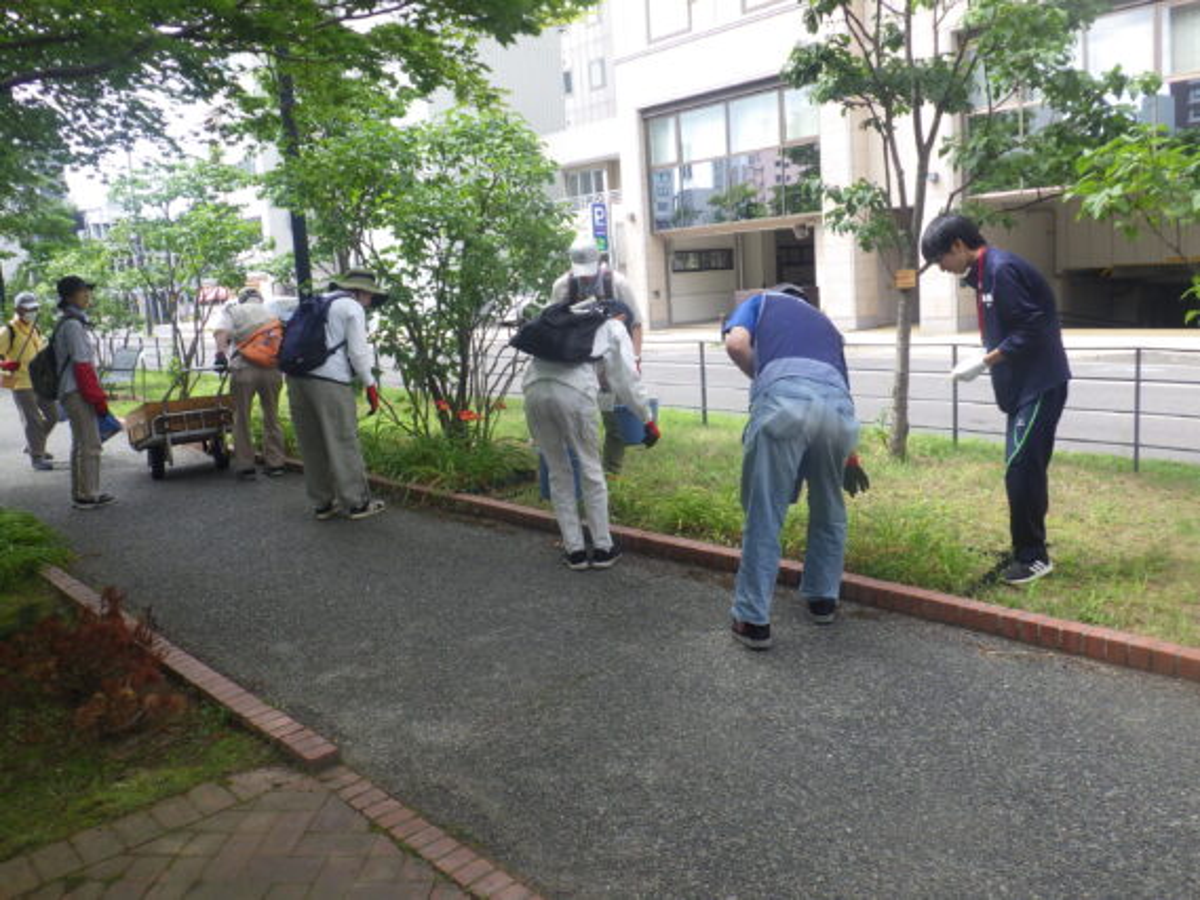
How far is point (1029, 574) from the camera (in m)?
4.090
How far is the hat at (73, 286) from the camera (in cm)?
704.8
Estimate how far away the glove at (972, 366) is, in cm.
415.0
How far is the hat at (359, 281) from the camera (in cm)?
645.0
